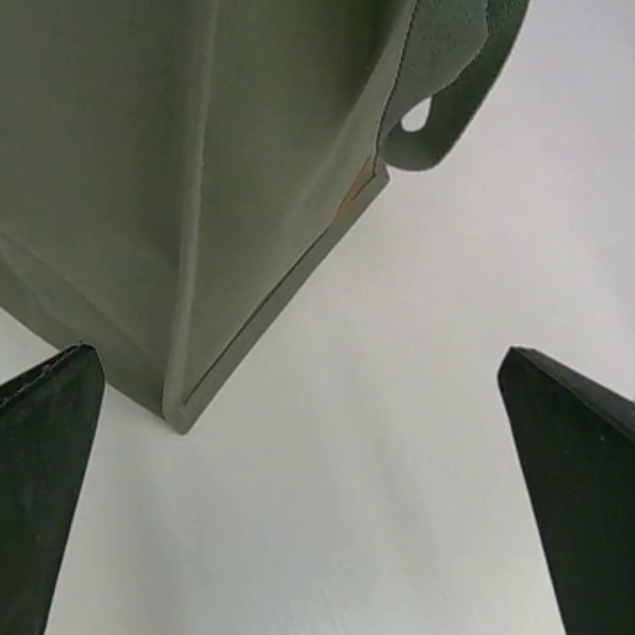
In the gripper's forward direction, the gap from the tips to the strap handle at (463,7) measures 12.2 cm.
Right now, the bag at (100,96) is 12.6 cm from the gripper tips.
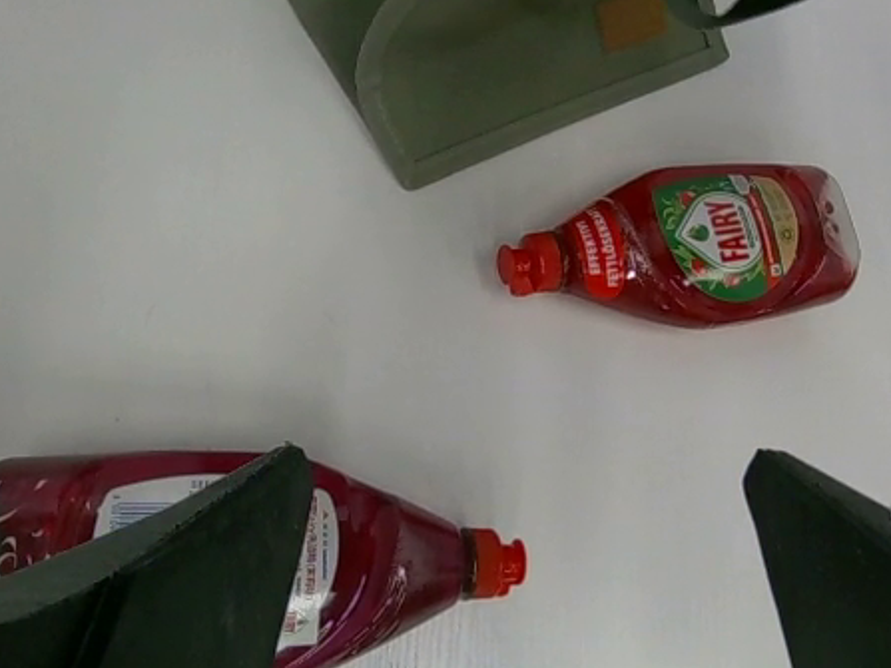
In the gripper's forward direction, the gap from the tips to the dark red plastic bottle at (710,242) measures 23.3 cm.
